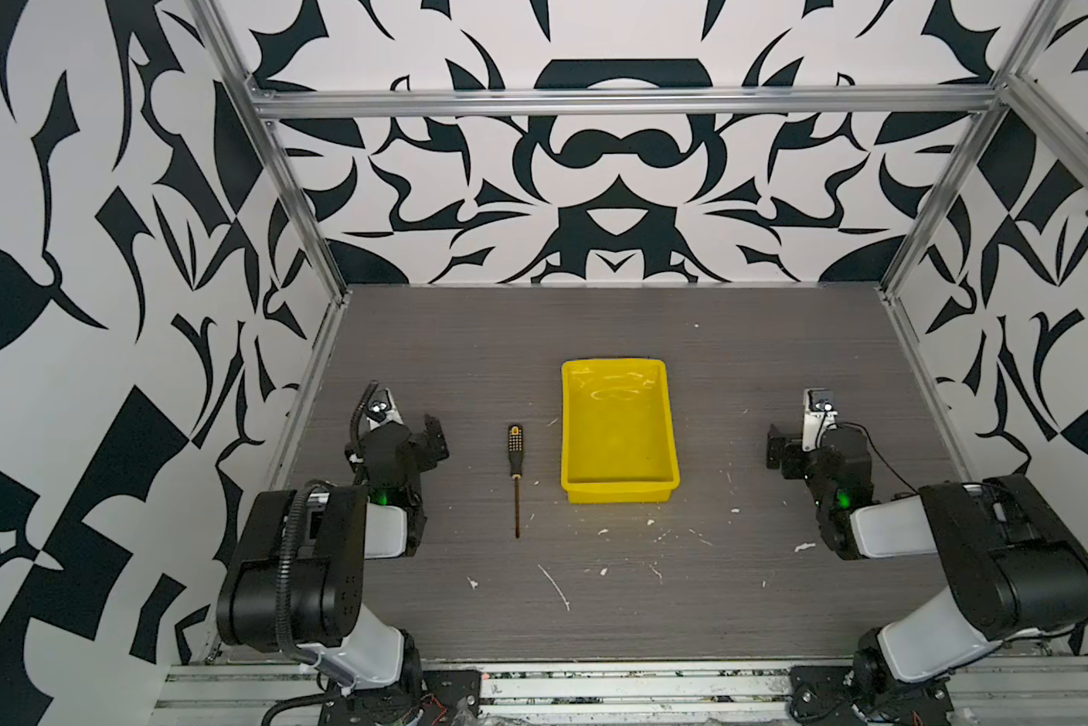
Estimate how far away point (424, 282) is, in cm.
127.7
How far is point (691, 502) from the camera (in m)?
0.93
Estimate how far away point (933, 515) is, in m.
0.52
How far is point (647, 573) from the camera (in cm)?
86.2
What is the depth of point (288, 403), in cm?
110.9
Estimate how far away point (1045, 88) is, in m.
0.88
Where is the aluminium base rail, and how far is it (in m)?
(656, 689), 0.765 m
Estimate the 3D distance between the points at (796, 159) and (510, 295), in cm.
62.6
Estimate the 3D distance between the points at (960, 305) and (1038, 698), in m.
0.62
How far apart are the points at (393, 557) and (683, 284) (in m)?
0.84
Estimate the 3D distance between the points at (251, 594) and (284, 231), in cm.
82.4
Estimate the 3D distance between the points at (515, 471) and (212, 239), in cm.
58.4
